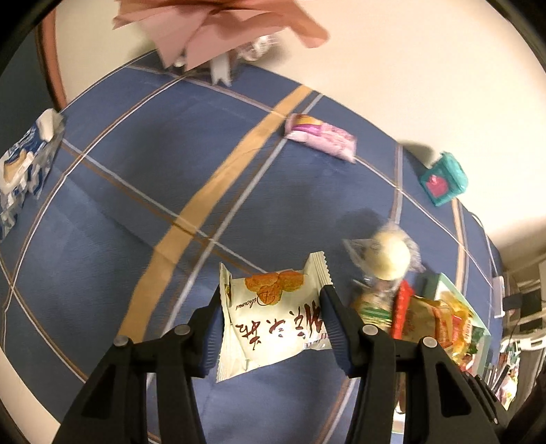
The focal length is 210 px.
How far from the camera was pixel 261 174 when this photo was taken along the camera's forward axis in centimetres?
25.3

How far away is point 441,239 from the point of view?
30.4 centimetres

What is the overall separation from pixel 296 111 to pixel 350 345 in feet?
1.16

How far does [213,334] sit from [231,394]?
131mm

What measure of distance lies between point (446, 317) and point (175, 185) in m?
0.39

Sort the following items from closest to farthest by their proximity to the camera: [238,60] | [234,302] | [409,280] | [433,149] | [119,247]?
1. [234,302]
2. [119,247]
3. [409,280]
4. [238,60]
5. [433,149]

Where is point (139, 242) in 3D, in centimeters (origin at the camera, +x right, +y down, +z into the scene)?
(-13.5, 1.9, 18.4)

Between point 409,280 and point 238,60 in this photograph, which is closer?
point 409,280

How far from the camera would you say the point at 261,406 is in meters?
0.15

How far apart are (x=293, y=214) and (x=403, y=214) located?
193 millimetres

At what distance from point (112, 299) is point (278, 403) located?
0.632ft

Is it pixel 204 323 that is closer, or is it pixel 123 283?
pixel 204 323

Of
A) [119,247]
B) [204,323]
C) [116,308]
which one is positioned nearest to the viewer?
[204,323]

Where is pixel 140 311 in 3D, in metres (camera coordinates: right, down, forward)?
(-0.125, 0.082, 0.158)

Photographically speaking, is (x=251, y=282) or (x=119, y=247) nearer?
(x=251, y=282)

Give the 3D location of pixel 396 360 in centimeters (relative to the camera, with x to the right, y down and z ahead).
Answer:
(4.7, 5.2, 5.8)

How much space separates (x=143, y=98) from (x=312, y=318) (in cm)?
39.4

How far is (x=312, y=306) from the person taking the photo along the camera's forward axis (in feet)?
0.36

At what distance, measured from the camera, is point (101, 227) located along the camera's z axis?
0.18 metres

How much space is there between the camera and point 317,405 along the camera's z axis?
0.16m

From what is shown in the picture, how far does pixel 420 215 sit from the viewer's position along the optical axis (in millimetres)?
308

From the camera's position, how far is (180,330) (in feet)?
0.24

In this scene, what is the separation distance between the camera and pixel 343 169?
294mm
